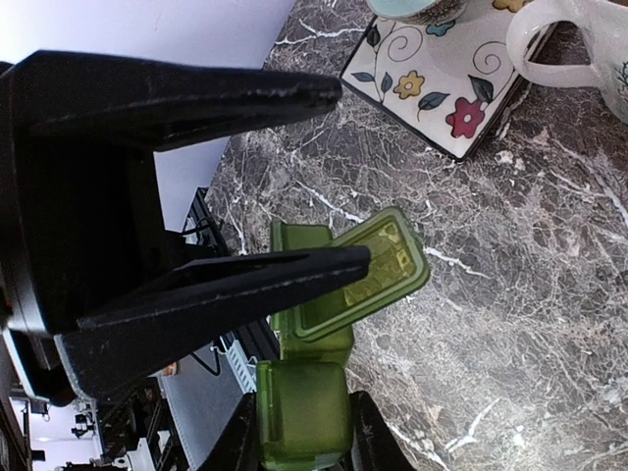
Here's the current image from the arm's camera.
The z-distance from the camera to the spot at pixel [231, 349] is 20.4 in.
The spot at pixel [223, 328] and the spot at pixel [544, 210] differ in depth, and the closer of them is the spot at pixel [223, 328].
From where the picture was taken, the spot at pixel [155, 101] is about 2.4 in away.
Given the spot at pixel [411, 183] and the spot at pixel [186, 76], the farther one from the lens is the spot at pixel [411, 183].
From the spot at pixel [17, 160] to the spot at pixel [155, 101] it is 1.4 in.
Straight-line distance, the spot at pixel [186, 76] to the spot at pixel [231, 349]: 20.3 in.
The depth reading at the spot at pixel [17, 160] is 2.2 in.
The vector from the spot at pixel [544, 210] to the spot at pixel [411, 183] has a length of 5.1 in.
